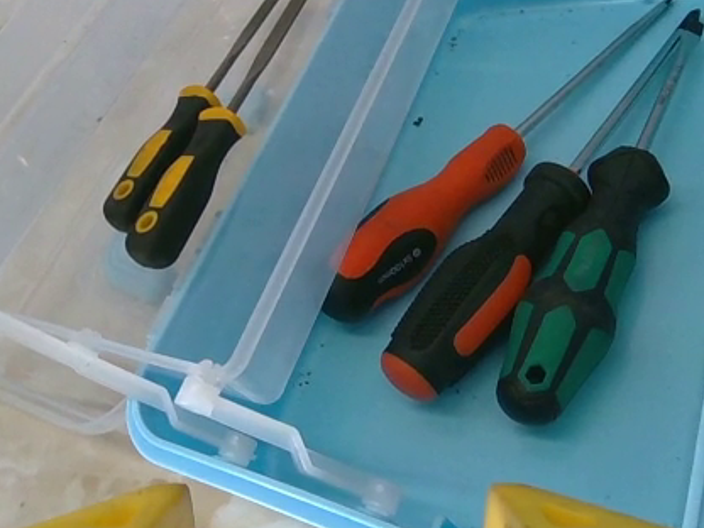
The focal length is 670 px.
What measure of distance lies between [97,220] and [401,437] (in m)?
0.23

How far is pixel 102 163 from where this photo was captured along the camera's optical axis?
1.324 ft

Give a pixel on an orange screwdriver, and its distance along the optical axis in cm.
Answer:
(429,222), 24.8 cm

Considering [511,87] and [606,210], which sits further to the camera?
[511,87]

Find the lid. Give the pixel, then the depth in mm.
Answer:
(14, 73), 229 mm

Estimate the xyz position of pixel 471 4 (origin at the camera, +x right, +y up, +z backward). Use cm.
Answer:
(5.9, 12.9, -33.1)

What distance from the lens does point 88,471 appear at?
27.7 centimetres

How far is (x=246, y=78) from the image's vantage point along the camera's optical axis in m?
0.24

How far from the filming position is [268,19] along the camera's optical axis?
26.5 cm

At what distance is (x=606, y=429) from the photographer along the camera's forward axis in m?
0.20

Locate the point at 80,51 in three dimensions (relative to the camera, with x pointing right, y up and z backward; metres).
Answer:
(-0.085, 0.067, -0.206)

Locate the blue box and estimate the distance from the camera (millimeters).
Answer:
(352, 505), 155 millimeters

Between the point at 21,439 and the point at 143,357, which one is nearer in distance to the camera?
the point at 143,357

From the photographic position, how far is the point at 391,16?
271mm

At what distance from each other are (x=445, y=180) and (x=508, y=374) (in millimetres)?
86

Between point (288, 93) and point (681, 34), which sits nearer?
point (288, 93)

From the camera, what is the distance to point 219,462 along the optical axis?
170 mm

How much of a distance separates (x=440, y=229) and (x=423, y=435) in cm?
7.6

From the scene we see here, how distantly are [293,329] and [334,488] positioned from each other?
0.04 meters

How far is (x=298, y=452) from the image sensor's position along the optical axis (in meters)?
0.16
